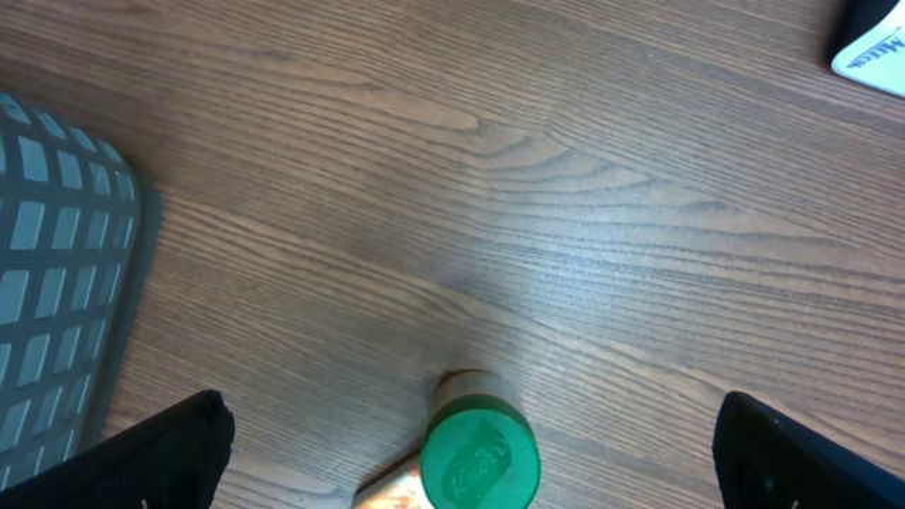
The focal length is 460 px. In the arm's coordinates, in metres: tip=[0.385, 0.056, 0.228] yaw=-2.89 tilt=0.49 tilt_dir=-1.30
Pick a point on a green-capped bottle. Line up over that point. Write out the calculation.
Green-capped bottle: at (481, 460)
Spot straight below the gripper: (455, 312)
Gap right in the image ≈ 0.015 m
Gap up in the image ≈ -0.070 m
Image right, in the arm's axes = (cos(yaw), sin(yaw)) = (cos(-2.89), sin(-2.89)) = (-0.969, -0.249)
Image up, in the arm's axes = (-sin(yaw), cos(yaw)) = (0.249, -0.969)
Move = gap right × image right + gap up × image up = 0.015 × (-0.969, -0.249) + (-0.070) × (0.249, -0.969) = (-0.032, 0.064) m
New position = tip + move = (0.385, 0.056) + (-0.032, 0.064) = (0.353, 0.120) m
Distance to move = √((-0.032)² + 0.064²) = 0.072 m
Already lined up (within 0.02 m)? 0.072 ≥ 0.02, so no
